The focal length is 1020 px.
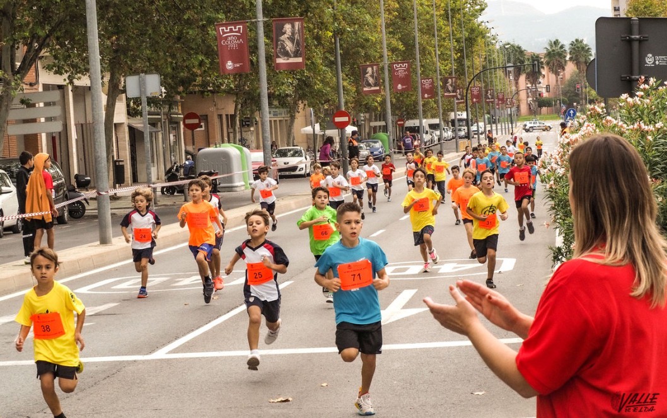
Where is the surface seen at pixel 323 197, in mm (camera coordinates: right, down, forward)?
(-127, -139, 12492)

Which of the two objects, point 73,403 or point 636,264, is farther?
point 73,403

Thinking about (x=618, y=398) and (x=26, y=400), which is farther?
(x=26, y=400)

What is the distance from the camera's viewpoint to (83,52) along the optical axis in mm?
33312

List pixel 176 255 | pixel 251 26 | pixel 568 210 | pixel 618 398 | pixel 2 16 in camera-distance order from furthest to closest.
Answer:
pixel 251 26, pixel 2 16, pixel 176 255, pixel 568 210, pixel 618 398

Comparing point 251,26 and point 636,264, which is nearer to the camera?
point 636,264

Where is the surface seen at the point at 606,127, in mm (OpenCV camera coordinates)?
(2370, -707, 8859)

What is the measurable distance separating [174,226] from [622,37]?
18.5m

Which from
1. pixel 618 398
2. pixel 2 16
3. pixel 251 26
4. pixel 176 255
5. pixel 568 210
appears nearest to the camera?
pixel 618 398

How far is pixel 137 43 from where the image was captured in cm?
3195

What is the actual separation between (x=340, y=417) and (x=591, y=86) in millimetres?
3385

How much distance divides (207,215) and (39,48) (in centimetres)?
1728

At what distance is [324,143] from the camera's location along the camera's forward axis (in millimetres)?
41875

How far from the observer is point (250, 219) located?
30.7 ft

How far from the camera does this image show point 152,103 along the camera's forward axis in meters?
47.6

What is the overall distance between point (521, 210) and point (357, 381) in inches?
488

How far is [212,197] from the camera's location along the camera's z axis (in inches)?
603

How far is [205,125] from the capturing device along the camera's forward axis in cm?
6869

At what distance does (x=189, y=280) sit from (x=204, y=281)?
2.69m

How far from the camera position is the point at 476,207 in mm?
14289

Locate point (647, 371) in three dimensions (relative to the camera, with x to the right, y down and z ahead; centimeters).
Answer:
(82, 42, 265)

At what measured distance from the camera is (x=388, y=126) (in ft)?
188

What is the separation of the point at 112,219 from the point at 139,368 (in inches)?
819
